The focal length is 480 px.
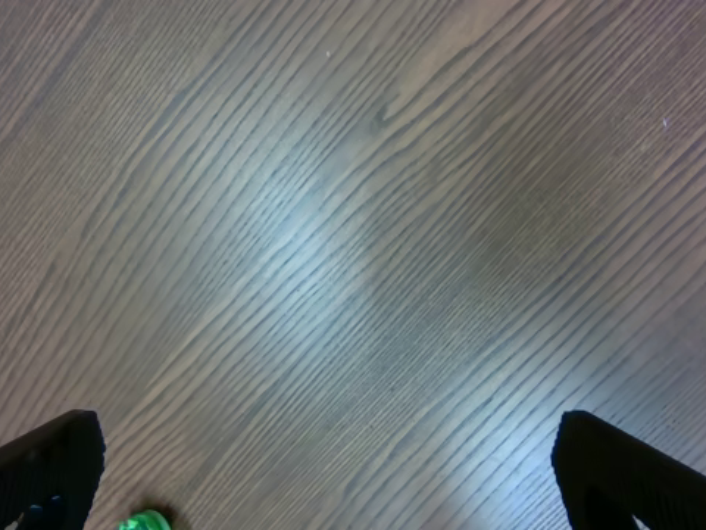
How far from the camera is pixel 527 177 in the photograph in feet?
1.082

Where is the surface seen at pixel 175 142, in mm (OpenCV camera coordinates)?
(-130, -90, 340)

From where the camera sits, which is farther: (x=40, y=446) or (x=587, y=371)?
(x=587, y=371)

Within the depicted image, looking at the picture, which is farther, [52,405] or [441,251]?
[52,405]

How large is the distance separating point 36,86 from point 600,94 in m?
0.401

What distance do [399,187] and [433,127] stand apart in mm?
46

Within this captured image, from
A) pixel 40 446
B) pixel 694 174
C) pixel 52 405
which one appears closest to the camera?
pixel 40 446

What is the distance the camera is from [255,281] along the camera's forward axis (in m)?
0.349

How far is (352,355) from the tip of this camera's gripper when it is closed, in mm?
260

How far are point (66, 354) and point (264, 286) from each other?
17.3 centimetres

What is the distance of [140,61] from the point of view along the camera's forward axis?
0.334 meters

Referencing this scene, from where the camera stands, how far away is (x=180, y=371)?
362 millimetres

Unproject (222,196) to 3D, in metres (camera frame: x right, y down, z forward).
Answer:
(-0.095, -0.050, 0.343)

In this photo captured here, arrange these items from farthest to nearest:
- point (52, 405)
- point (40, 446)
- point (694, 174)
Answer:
point (52, 405), point (694, 174), point (40, 446)

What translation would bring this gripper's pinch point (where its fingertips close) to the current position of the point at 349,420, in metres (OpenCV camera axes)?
(0.003, 0.082, 0.264)

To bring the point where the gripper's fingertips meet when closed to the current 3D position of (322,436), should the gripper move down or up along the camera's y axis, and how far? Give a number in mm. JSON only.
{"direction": "down", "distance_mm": 95}

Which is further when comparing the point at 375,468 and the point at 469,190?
the point at 375,468

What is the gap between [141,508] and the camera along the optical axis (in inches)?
14.90

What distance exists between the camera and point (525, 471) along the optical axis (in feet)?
1.167

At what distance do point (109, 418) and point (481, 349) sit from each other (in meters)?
0.295

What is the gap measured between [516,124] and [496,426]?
0.212m

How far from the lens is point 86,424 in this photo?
8.7 cm

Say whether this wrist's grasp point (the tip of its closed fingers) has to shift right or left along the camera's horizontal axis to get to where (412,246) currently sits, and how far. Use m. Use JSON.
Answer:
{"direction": "right", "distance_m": 0.048}

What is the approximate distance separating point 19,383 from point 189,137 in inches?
9.71

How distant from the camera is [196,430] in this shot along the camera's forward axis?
0.367 meters

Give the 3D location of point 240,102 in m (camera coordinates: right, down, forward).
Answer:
(-0.080, -0.116, 0.334)

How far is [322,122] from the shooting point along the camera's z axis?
333mm
